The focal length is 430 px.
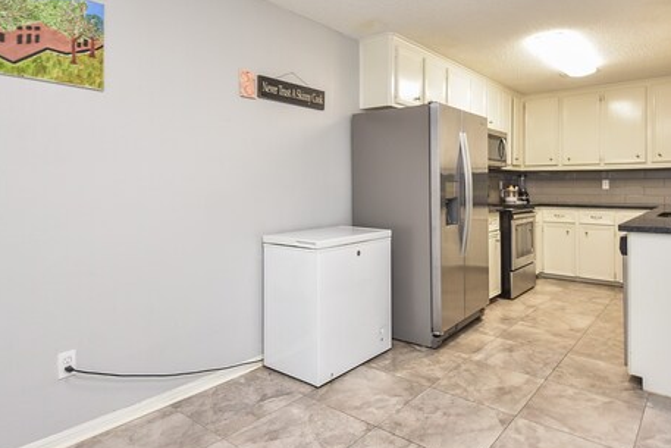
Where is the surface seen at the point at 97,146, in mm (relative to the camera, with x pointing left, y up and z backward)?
(1119, 377, -2133)

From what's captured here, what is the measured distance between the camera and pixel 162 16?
7.61ft

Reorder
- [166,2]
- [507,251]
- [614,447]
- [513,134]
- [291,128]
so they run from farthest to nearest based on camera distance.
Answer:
1. [513,134]
2. [507,251]
3. [291,128]
4. [166,2]
5. [614,447]

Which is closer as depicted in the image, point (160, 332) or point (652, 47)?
point (160, 332)

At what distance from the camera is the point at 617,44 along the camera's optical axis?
132 inches

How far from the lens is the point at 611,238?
180 inches

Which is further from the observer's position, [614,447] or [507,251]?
[507,251]

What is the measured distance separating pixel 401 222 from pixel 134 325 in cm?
181

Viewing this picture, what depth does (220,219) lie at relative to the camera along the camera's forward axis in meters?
2.64

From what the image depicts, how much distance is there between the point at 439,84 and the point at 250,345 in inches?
106

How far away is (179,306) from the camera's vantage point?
8.17 feet

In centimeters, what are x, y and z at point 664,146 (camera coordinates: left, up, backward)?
(-361, 85, -440)

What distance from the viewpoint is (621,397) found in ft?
7.41

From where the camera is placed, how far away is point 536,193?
18.6 feet

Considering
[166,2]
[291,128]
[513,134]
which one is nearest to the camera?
[166,2]

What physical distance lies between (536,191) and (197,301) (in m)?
4.79

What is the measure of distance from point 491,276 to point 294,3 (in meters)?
2.93

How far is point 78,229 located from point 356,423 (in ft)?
5.21

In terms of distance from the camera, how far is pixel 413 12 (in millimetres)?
2882

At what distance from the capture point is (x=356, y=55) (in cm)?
347

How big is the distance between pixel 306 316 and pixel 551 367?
157cm

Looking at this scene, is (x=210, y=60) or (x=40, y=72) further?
(x=210, y=60)

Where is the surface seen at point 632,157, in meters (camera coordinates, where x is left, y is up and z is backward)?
(-3.39, 0.75, -4.61)
